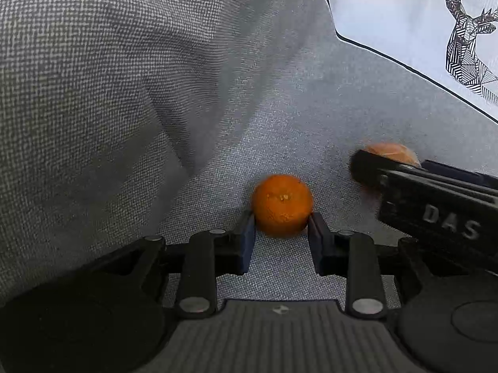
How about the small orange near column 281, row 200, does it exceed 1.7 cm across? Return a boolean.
True
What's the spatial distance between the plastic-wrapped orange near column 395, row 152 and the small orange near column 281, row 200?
~9.1 cm
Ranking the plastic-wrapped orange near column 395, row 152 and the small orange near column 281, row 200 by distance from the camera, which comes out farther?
The plastic-wrapped orange
